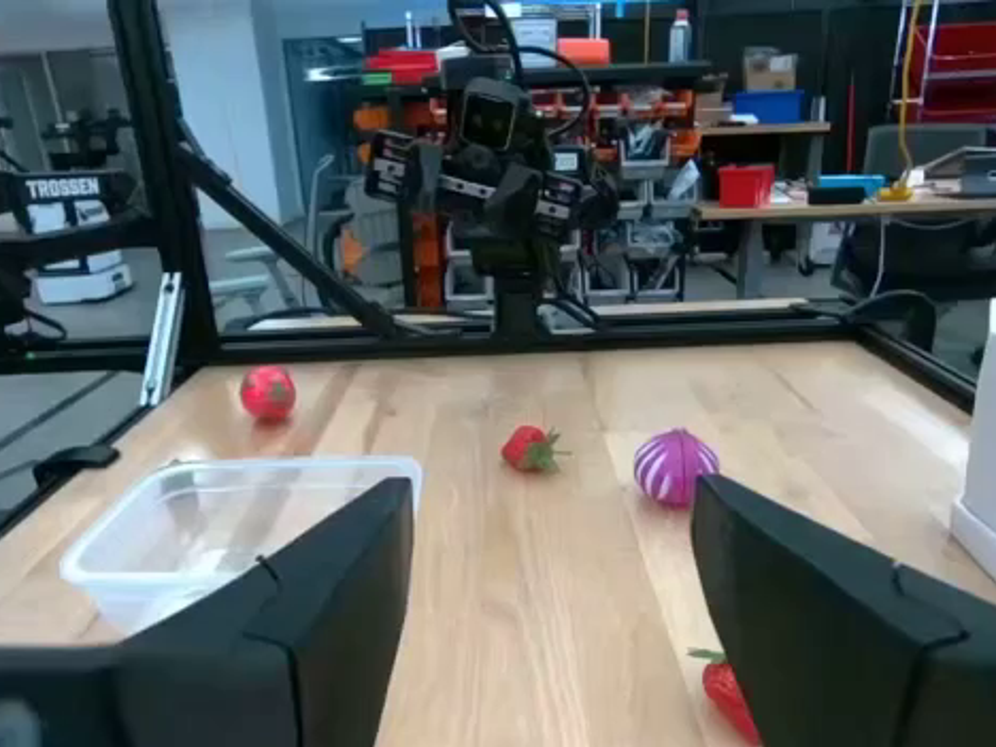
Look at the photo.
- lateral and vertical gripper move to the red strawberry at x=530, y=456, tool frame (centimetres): 2.3 right / 16.5 down
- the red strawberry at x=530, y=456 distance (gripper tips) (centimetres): 39.0
